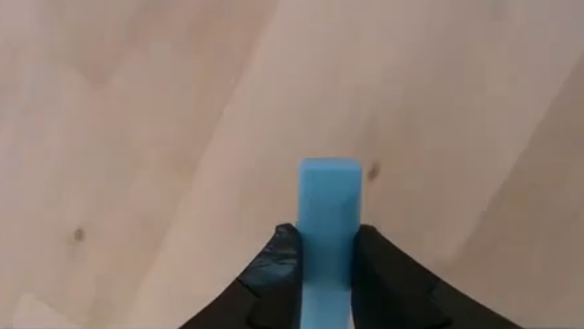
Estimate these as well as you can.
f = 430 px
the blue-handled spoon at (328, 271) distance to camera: 10 centimeters
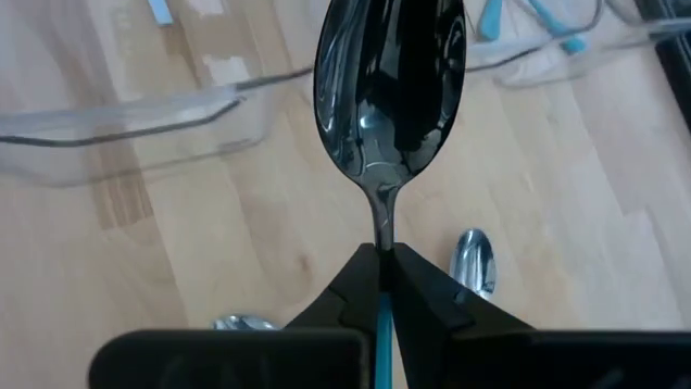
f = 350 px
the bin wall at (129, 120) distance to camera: 20 centimeters
